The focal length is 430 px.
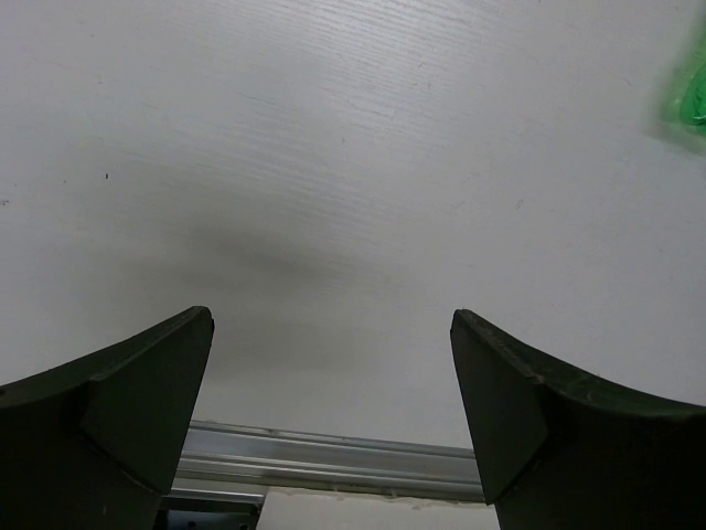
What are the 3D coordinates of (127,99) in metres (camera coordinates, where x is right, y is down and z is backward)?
(-0.112, -0.088, -0.222)

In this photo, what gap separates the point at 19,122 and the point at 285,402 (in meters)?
0.229

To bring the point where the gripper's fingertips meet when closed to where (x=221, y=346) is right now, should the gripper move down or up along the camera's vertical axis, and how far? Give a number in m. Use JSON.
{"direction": "down", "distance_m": 0.034}

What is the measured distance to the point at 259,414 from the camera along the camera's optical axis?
31.1 centimetres

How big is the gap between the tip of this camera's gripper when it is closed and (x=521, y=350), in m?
0.066

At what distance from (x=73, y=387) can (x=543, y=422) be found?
0.087 m

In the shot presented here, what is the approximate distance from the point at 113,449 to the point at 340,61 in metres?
0.210

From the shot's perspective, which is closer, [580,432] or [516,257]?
[580,432]

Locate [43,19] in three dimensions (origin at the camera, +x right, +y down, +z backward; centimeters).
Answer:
(-14.3, -11.9, -20.4)

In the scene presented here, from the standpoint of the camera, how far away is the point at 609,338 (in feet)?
1.097

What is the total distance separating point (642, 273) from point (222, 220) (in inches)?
11.79

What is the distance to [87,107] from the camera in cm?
22.0

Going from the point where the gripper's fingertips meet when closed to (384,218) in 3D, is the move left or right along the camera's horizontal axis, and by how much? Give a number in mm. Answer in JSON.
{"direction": "right", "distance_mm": 30}

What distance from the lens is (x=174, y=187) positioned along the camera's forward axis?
242 mm

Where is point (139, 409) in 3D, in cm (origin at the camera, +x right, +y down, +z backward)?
(-4.8, 3.3, -10.0)

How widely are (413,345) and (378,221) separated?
3.78 inches

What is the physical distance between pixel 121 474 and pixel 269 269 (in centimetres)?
18.2

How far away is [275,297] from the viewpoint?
27.7cm

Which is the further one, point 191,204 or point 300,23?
point 191,204

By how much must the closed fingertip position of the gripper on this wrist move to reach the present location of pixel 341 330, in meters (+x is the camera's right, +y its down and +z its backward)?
(0.003, 0.025, -0.144)

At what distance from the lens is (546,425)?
0.079 m

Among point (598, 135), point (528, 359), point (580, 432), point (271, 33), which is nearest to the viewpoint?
point (580, 432)

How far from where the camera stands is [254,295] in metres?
0.275

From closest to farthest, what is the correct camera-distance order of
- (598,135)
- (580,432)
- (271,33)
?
1. (580,432)
2. (271,33)
3. (598,135)

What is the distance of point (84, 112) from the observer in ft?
0.726

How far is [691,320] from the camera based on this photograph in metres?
0.341

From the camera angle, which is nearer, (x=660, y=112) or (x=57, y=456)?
(x=57, y=456)
